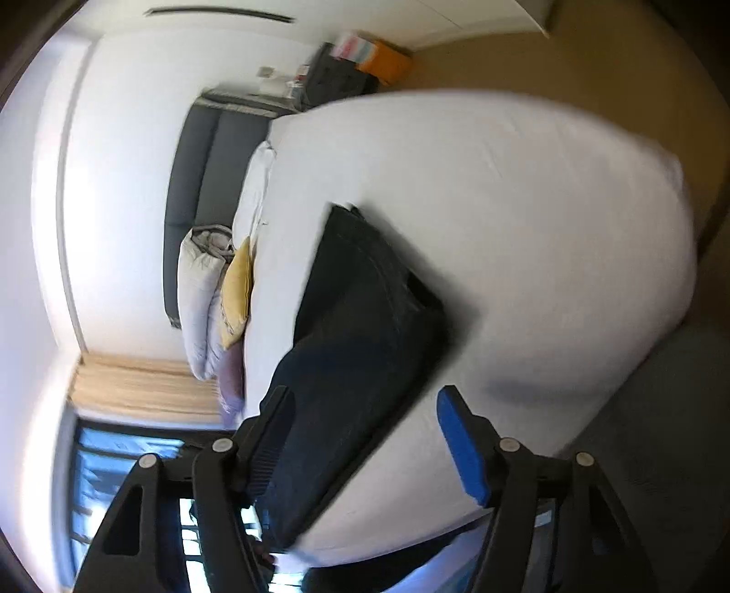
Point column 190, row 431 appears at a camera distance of 84.2in.
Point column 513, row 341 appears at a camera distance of 5.0in.
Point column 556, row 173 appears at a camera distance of 4.1in.
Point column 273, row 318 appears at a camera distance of 26.2in.
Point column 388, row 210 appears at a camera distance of 9.4in.
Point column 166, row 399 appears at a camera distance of 85.6in.
